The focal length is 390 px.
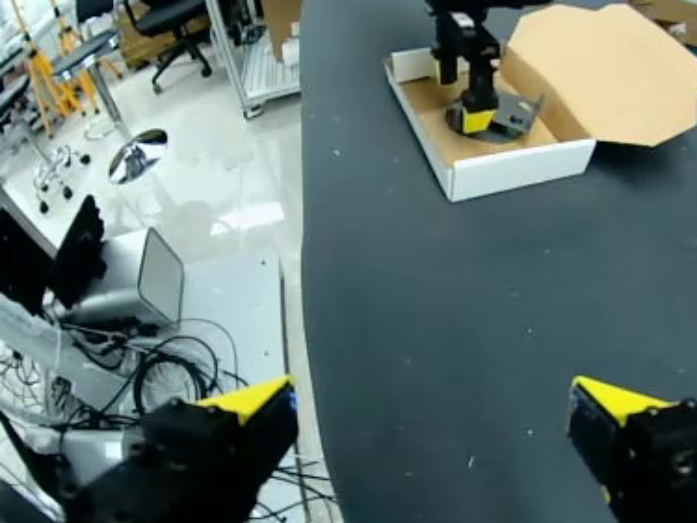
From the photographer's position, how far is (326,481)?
2.678 feet

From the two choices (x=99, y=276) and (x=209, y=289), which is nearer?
(x=99, y=276)

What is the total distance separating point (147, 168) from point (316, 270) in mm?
1754

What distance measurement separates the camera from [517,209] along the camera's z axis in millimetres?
305

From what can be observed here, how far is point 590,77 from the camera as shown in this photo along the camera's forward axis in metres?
0.31

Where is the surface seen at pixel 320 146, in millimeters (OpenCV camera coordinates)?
(-31, -115, 384)

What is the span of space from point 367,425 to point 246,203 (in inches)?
50.72

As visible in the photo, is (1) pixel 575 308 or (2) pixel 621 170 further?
(2) pixel 621 170

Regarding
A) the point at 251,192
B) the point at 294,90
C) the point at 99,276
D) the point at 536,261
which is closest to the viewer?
the point at 536,261

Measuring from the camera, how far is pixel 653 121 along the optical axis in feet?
0.84

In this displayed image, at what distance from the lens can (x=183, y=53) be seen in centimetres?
234.4

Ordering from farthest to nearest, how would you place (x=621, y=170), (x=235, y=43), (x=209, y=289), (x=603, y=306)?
(x=235, y=43) → (x=209, y=289) → (x=621, y=170) → (x=603, y=306)

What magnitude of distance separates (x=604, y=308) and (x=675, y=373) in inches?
3.15

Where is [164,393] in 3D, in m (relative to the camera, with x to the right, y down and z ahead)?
(-0.518, 0.359, 0.947)

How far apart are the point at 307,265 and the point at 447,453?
0.17 meters

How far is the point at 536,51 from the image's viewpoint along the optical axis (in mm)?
356

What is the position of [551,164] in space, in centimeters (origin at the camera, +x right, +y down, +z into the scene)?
(17.5, -8.4, 29.9)

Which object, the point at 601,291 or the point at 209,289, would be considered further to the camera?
the point at 209,289

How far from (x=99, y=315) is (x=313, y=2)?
94.0 cm

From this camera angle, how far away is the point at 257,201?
141.8cm

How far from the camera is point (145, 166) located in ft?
5.59

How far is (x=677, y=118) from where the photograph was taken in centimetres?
24.6

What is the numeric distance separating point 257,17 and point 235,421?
267.8 cm
